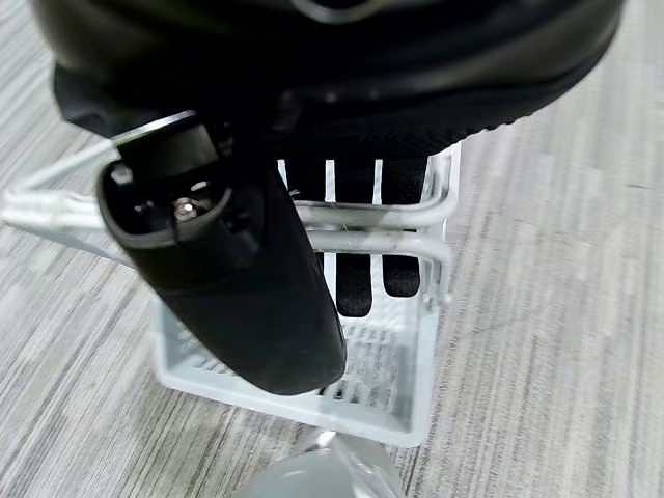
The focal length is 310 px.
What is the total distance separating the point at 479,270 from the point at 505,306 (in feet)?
0.28

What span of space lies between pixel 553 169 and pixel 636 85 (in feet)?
1.24

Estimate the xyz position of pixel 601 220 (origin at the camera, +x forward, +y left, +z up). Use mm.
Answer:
(662, -577, 79)

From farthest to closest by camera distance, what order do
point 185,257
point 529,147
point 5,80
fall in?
point 5,80 > point 529,147 > point 185,257

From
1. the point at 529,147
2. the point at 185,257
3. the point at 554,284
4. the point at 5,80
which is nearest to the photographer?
the point at 185,257

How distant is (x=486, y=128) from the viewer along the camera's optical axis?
0.221ft

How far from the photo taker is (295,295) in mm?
66

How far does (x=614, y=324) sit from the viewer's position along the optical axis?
59.0cm

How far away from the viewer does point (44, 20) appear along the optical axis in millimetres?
43

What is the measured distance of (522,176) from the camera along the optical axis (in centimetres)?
70.2

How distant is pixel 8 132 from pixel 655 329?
1.57 m

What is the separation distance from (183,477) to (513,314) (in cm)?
66.6

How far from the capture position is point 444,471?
52.1 cm

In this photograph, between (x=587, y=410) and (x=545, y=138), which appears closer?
(x=587, y=410)

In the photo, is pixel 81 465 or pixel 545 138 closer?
pixel 81 465

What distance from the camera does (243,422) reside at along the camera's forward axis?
0.56 meters

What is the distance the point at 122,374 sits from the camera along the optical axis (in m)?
0.60

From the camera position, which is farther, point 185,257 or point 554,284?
point 554,284

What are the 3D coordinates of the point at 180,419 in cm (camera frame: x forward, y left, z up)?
(56.6, 27.3, -29.4)

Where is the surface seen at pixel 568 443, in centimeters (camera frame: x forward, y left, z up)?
(52.7, -40.6, -31.7)

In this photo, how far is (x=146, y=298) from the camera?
2.150 feet

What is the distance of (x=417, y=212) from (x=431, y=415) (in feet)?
1.82

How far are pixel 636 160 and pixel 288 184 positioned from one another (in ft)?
3.13
